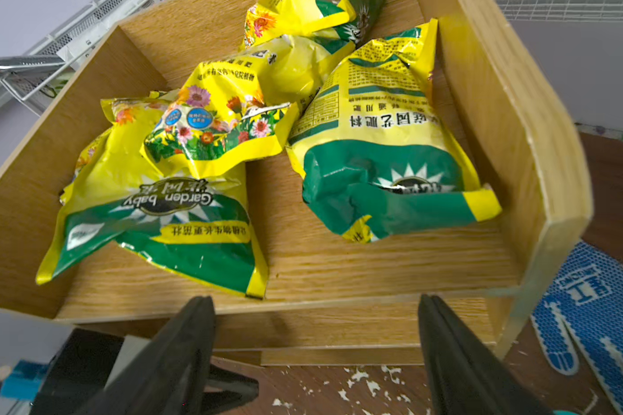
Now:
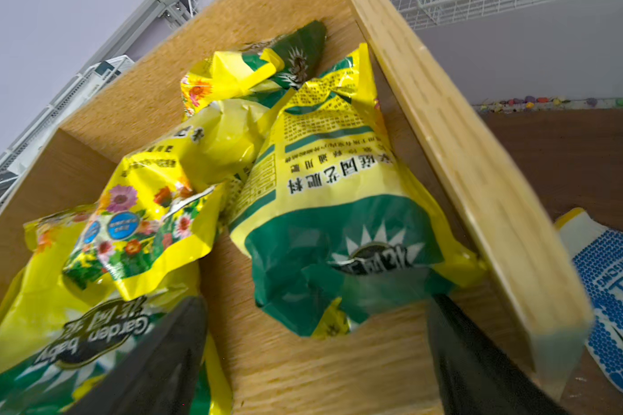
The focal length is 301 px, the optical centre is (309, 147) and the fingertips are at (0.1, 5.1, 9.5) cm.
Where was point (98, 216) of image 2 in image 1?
[179, 106]
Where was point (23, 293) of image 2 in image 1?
[109, 152]
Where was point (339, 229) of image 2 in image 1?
[386, 162]
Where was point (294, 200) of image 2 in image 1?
[353, 132]
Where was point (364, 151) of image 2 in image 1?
[417, 110]
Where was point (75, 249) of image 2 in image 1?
[158, 128]
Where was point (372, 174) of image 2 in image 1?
[421, 129]
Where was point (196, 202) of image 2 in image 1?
[274, 111]
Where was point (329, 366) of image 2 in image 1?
[354, 261]
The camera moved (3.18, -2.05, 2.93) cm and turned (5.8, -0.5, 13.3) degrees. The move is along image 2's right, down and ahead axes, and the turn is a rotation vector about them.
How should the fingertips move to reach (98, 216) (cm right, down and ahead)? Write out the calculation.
In image 1: (179, 106)
Lens distortion: small
Corrected for the turn = (179, 106) rotated by (-5.8, 0.5, -13.3) degrees = (180, 167)
Disparity in x = 180 - 98 = 82 px
Pixels from centre = 180 - 309 = -129 px
Depth = (focal length × move right - pixels from centre × move ahead) / disparity = (301 × 3.18 - (-129) × 2.93) / 82 = (957.18 - (-377.97)) / 82 = 1335.15 / 82 = 16.3 cm
Right of the camera ≈ -11.5 cm
Down from the camera ≈ 3.5 cm
From the fingertips = (right, down, depth) - fingertips = (-11.5, 3.5, 16.3) - (0.1, 5.1, 9.5) = (-11.6, -1.6, 6.8) cm
Would closing now pinch that exact spot? no
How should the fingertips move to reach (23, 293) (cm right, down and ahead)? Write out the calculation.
In image 1: (109, 152)
Lens distortion: small
Corrected for the turn = (109, 152) rotated by (-5.8, 0.5, -13.3) degrees = (120, 228)
Disparity in x = 120 - 23 = 97 px
Pixels from centre = 120 - 309 = -189 px
Depth = (focal length × move right - pixels from centre × move ahead) / disparity = (301 × 3.18 - (-189) × 2.93) / 97 = (957.18 - (-553.77)) / 97 = 1510.95 / 97 = 15.6 cm
Right of the camera ≈ -14.9 cm
Down from the camera ≈ 7.1 cm
From the fingertips = (right, down, depth) - fingertips = (-14.9, 7.1, 15.6) - (0.1, 5.1, 9.5) = (-15.0, 2.0, 6.1) cm
Would closing now pinch that exact spot? no
